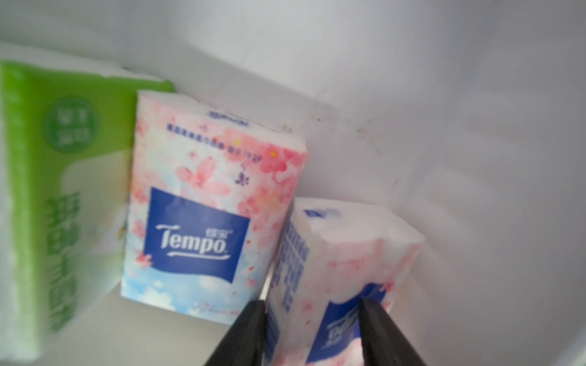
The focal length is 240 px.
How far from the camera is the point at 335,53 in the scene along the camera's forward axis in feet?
0.306

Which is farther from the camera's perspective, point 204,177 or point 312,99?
point 312,99

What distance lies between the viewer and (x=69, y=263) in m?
0.071

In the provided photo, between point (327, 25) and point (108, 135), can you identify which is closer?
point (108, 135)

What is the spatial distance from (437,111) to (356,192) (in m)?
0.048

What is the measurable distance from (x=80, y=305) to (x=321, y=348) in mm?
85

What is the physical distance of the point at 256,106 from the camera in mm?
99

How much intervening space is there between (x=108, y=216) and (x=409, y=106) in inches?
4.74

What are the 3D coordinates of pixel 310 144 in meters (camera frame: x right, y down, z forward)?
(0.008, -0.016, 0.104)

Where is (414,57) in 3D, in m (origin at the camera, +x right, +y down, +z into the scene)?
(0.050, -0.048, 0.094)

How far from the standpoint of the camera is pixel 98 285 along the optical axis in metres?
0.084

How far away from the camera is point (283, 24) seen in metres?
0.090

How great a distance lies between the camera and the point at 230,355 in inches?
2.52

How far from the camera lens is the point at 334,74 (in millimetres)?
96

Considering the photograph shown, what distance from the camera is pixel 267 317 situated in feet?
0.300

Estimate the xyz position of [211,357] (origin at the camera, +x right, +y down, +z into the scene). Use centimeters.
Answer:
(-2.1, 4.3, 6.3)

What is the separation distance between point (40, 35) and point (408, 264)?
16.4 centimetres

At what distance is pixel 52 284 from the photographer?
2.71 inches

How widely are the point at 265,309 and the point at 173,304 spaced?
36mm

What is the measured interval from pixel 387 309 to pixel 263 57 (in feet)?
0.359
